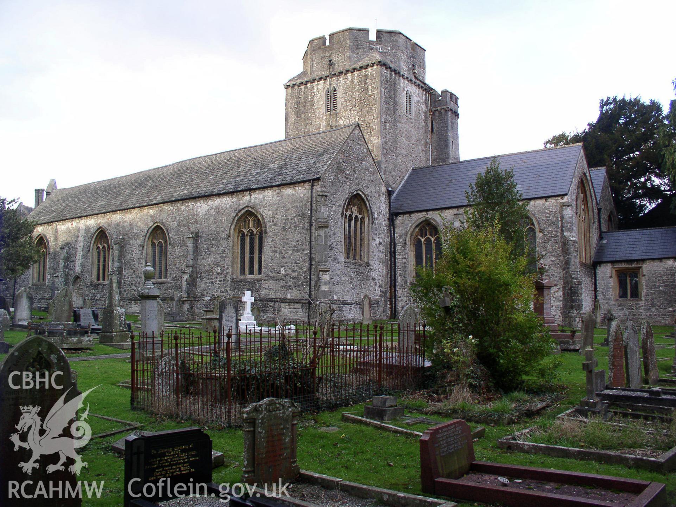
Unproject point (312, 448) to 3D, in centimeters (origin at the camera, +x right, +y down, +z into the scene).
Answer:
(-33, 248, 663)

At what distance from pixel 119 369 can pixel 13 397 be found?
8.39m

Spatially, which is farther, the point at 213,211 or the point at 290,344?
the point at 213,211

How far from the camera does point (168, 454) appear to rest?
491cm

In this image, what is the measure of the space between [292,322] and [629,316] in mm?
16477

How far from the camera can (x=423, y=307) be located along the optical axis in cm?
1087

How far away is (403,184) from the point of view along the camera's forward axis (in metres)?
30.1

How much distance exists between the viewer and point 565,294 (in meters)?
22.8

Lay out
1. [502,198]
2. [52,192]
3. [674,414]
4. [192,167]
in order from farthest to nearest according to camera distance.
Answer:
[52,192], [192,167], [502,198], [674,414]

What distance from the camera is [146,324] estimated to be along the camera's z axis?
1524 cm

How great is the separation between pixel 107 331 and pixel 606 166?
103 feet

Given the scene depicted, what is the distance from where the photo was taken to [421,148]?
33750 millimetres

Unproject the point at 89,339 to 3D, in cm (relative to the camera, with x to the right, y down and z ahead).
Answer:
(-745, 258, 1562)

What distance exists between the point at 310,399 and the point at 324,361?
1.22 m

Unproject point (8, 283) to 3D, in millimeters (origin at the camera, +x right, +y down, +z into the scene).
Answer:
(-21496, 1982, 34031)

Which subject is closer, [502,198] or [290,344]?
[290,344]

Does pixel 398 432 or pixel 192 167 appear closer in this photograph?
pixel 398 432

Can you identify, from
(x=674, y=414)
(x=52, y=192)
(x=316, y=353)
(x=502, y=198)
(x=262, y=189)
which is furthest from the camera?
(x=52, y=192)

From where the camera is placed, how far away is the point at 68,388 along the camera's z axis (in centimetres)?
455

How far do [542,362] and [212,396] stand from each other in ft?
22.1

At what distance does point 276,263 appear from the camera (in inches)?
902

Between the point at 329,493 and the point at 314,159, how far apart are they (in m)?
19.4

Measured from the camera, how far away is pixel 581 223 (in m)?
25.9
